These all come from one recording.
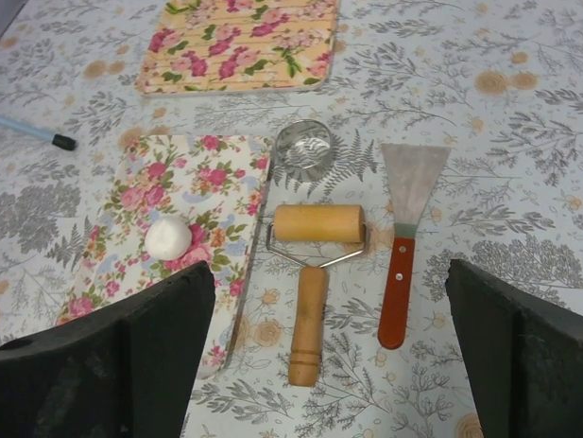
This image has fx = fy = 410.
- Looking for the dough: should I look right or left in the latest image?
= left
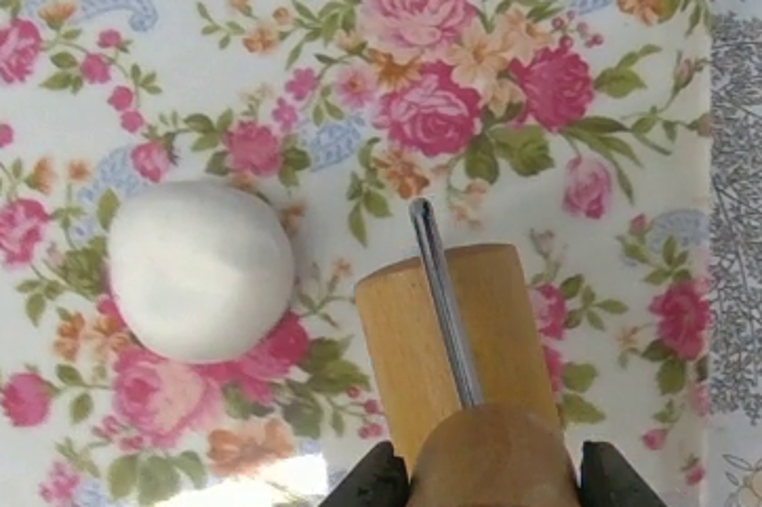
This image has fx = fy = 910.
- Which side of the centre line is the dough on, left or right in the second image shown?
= left
